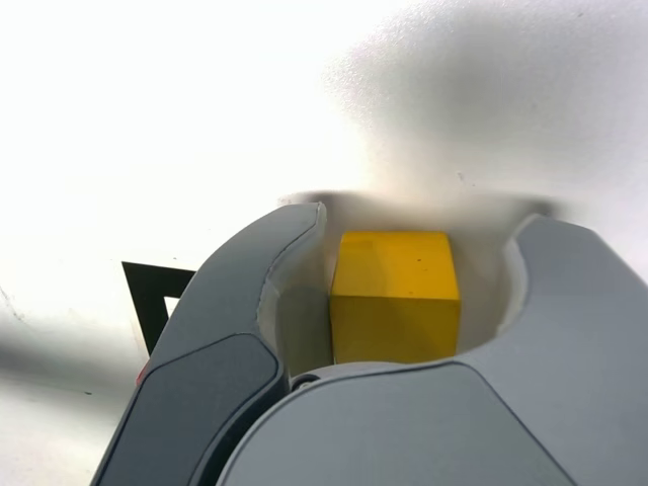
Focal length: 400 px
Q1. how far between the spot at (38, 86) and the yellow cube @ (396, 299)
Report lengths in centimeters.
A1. 15.0 centimeters

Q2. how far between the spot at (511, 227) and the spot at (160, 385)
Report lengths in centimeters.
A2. 12.7 centimeters

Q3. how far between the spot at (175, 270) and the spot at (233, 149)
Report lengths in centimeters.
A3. 6.9 centimeters

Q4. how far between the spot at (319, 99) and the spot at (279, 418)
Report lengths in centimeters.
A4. 10.4 centimeters

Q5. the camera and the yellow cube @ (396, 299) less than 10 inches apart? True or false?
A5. true

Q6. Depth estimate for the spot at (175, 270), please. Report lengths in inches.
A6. 7.2 inches

